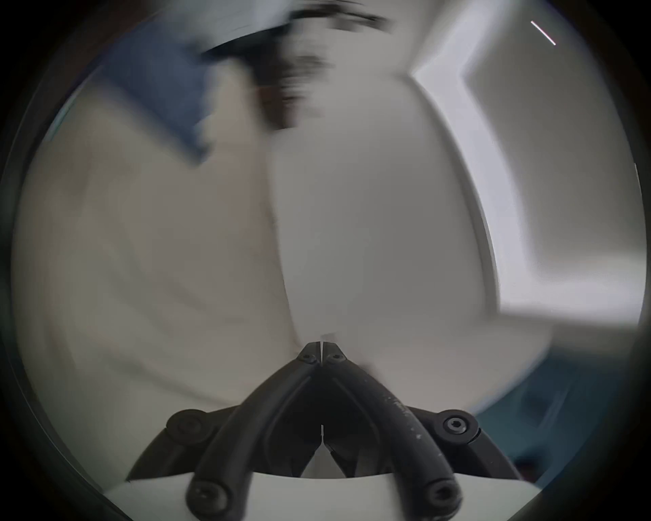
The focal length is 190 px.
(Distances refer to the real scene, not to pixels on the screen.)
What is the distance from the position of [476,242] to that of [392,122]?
1.484 meters

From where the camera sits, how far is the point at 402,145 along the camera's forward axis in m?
1.574

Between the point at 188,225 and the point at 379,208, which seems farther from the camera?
the point at 379,208

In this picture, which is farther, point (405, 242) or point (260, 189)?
point (405, 242)

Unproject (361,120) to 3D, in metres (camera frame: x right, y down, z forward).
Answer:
(0.365, -1.415, 1.589)

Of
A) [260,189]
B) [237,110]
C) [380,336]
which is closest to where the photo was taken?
[237,110]

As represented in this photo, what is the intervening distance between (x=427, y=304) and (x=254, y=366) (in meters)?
1.424

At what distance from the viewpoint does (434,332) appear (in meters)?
1.452

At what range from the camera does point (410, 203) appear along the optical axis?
1.528 m

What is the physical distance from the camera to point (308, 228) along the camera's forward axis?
149.7 cm

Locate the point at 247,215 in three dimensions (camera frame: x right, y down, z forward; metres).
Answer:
(-0.402, -0.234, 0.913)

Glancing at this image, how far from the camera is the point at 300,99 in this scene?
1.604 m

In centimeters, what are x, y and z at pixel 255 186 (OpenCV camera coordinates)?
(-45.1, -47.7, 112.4)

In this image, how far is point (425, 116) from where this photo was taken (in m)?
1.616

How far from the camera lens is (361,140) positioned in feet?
5.146

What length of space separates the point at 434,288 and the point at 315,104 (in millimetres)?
2164

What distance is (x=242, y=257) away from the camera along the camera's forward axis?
0.774 meters

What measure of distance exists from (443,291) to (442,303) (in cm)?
10.8

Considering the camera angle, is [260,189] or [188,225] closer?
[188,225]

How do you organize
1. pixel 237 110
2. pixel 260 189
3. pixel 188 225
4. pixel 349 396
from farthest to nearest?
1. pixel 260 189
2. pixel 237 110
3. pixel 188 225
4. pixel 349 396

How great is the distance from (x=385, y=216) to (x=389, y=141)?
80.2cm

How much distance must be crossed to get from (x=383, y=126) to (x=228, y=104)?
60.59 inches

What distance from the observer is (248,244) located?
0.876 metres
